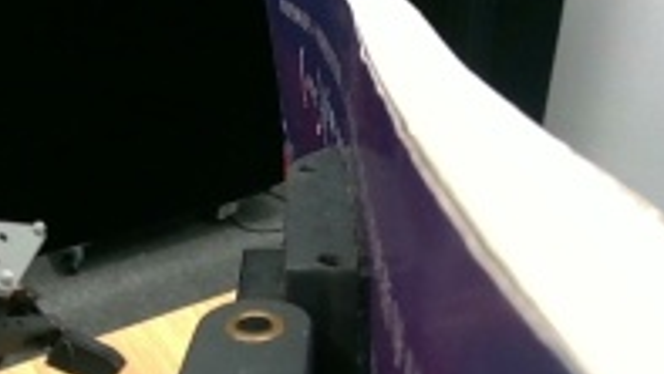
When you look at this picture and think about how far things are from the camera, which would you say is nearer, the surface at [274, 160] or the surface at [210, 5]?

surface at [210, 5]

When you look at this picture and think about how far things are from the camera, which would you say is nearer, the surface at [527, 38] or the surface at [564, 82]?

surface at [527, 38]

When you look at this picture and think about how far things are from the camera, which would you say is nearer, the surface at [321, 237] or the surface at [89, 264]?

surface at [321, 237]

